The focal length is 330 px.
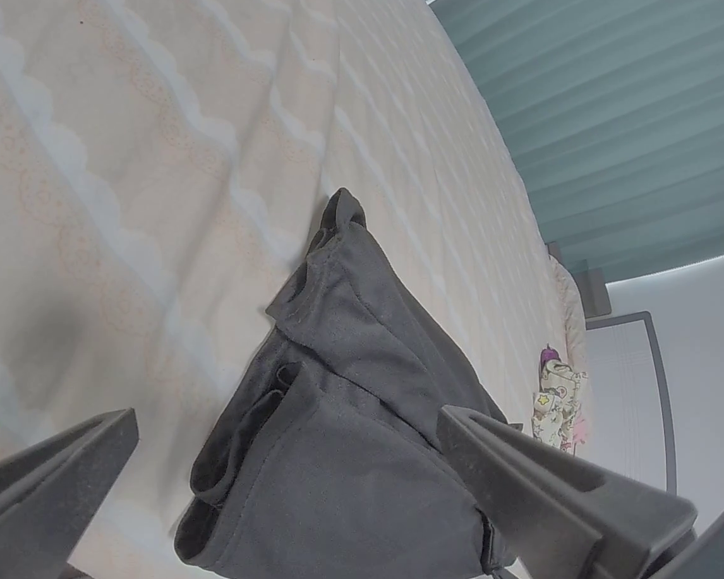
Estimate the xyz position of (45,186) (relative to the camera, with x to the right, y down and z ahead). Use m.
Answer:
(-0.119, -0.038, 0.084)

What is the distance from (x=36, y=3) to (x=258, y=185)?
0.16m

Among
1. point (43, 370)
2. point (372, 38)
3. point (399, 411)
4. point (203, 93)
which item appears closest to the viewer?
point (43, 370)

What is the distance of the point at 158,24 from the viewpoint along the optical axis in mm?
131

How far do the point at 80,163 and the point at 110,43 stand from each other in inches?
3.01

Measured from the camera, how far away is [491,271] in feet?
1.82

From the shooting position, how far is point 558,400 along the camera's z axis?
0.68 meters

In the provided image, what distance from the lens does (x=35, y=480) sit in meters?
0.04

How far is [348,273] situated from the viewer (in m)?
0.21

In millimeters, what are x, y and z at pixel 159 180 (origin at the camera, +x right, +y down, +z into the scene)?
(-93, -50, 128)

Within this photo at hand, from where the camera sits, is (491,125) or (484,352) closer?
(484,352)

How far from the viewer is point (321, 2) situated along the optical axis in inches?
11.31

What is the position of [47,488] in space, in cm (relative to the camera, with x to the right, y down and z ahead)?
(-5.8, 4.2, 4.0)

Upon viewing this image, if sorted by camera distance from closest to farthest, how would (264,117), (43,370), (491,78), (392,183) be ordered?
(43,370) < (264,117) < (392,183) < (491,78)

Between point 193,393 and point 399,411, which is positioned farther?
point 399,411

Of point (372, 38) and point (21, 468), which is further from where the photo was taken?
point (372, 38)

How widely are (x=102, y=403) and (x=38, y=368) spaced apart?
2.8 cm

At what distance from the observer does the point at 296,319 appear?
16.1cm

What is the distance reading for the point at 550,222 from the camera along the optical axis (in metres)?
1.77

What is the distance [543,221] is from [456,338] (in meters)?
1.73

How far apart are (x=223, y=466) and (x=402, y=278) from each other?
21.4 cm

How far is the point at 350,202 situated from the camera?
0.22m

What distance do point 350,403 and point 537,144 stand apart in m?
1.74
